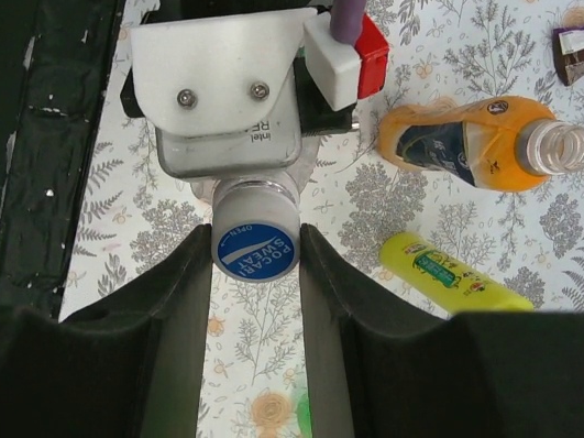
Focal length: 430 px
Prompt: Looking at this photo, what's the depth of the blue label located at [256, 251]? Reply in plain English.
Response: It's roughly 13.4 cm from the lens.

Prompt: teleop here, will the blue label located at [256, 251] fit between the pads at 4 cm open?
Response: yes

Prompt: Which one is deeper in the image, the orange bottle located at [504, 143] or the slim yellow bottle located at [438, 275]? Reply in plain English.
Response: I'd go with the slim yellow bottle.

